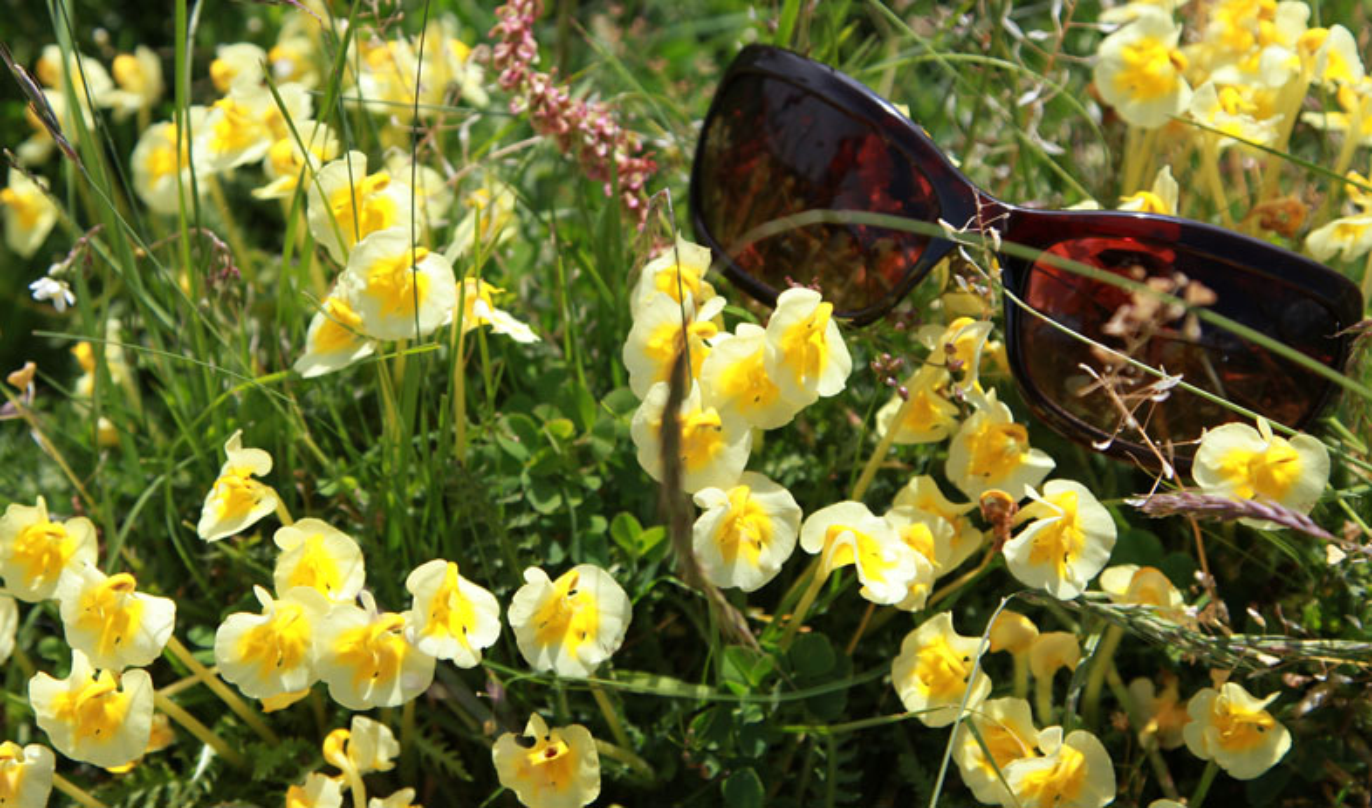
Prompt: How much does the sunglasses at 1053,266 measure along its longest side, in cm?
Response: Somewhere around 14.0 centimeters.

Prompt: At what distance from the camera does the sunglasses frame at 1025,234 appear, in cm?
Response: Around 39.1 centimeters.

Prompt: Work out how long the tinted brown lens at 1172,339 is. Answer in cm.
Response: 6.4 centimeters or so.

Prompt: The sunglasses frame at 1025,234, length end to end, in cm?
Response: Estimated 14.2 centimeters.

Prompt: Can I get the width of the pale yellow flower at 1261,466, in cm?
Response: Looks like 2.5 centimeters.

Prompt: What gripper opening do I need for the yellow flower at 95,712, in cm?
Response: I'd say 2.4 centimeters.

